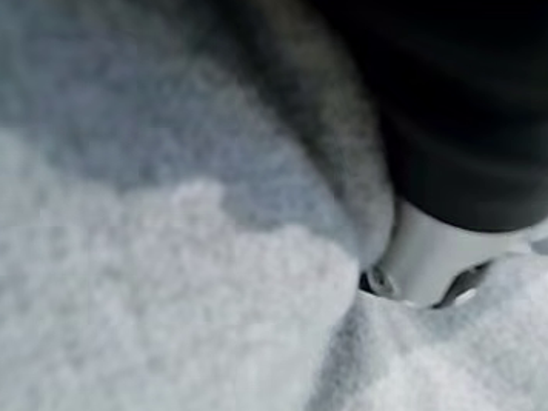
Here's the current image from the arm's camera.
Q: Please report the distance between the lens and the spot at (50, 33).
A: 2.9 in
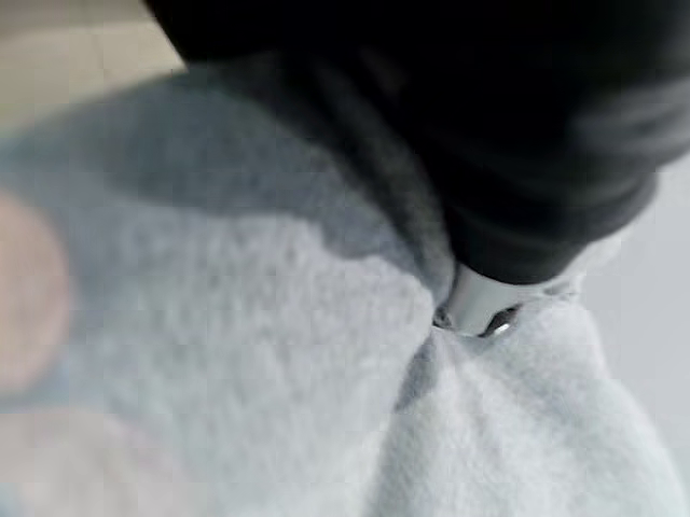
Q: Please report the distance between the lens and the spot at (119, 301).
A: 2.5 in
